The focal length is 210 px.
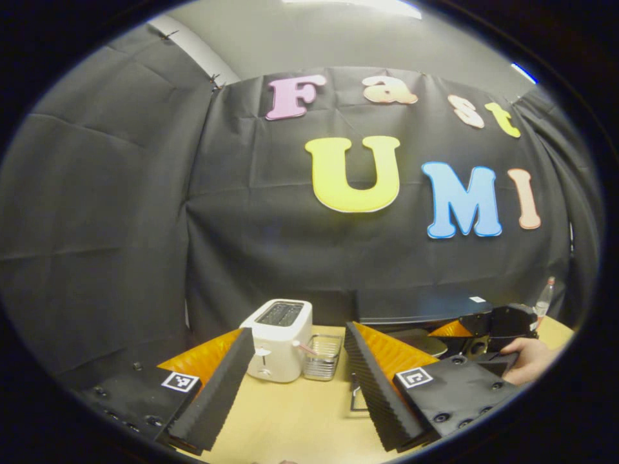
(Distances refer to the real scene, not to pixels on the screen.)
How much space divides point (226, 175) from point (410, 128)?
78.9 centimetres

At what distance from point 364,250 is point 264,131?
2.261 feet

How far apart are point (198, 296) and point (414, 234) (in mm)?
883

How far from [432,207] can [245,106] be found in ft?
3.175

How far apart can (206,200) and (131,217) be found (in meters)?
0.324

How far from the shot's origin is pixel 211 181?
0.749 metres

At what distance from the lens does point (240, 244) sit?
73.2 cm

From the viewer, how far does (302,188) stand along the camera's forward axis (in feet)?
2.346

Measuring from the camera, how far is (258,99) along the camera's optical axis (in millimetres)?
799

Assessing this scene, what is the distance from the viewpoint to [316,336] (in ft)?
1.524

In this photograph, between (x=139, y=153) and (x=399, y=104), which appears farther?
(x=399, y=104)

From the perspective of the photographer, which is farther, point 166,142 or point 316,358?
point 166,142

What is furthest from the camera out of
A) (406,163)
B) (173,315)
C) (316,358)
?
(406,163)

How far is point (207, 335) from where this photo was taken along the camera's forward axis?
74.3cm

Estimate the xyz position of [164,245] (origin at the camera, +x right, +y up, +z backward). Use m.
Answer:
(-0.493, -0.051, -0.574)

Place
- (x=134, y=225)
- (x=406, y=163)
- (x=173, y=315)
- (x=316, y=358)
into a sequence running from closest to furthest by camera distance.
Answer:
(x=316, y=358) < (x=134, y=225) < (x=173, y=315) < (x=406, y=163)

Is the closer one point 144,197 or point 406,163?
point 144,197

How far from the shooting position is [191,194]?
0.741 metres

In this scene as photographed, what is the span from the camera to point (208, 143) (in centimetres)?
77.7

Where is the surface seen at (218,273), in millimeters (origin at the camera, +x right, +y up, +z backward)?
(-356, -185, -735)

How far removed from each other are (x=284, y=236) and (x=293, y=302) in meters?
0.275

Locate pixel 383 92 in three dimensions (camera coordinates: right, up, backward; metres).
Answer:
(0.367, 0.749, -0.713)

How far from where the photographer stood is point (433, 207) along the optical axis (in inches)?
24.98
